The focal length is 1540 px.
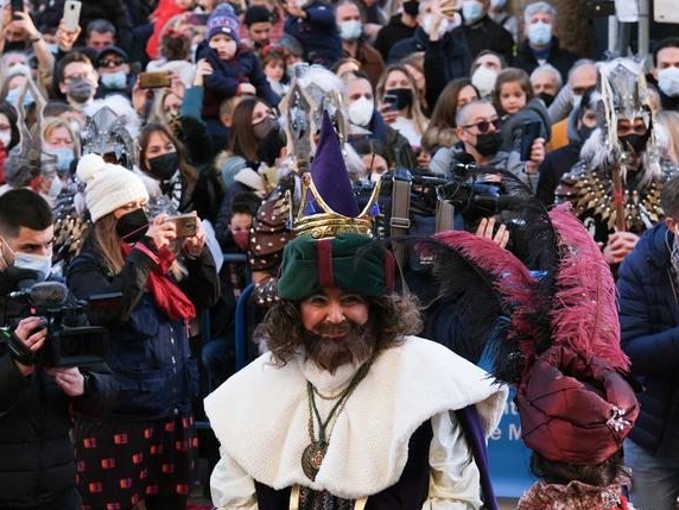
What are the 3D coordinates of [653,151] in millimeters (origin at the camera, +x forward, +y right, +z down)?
(8374, 1691, -557)

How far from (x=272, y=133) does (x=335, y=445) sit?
16.5 ft

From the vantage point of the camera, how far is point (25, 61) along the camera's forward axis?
12.2m

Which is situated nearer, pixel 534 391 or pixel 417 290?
pixel 534 391

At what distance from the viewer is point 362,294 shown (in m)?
4.57

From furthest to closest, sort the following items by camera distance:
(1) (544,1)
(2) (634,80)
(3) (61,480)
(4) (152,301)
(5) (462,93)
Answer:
(1) (544,1) → (5) (462,93) → (2) (634,80) → (4) (152,301) → (3) (61,480)

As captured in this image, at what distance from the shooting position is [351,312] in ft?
15.0

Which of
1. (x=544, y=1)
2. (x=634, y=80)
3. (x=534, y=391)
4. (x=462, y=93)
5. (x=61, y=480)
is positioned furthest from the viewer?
(x=544, y=1)

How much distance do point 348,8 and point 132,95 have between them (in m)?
3.05

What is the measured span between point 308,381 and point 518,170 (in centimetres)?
482

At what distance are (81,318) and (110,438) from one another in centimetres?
133

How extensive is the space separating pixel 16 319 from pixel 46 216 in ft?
1.46

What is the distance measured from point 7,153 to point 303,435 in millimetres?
6459

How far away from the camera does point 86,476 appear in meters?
6.84

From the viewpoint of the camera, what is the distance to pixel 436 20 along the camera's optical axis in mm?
13011

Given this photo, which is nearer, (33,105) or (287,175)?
(287,175)

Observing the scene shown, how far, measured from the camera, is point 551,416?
4.15 metres

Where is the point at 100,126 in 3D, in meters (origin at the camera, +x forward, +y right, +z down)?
(8.71, -1.36, -0.73)

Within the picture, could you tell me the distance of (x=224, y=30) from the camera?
1142 cm

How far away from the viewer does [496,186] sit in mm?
6471

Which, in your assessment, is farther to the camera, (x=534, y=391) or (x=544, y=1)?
(x=544, y=1)

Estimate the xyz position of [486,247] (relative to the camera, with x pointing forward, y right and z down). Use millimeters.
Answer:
(4499, 426, -21)

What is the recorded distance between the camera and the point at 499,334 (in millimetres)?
4438
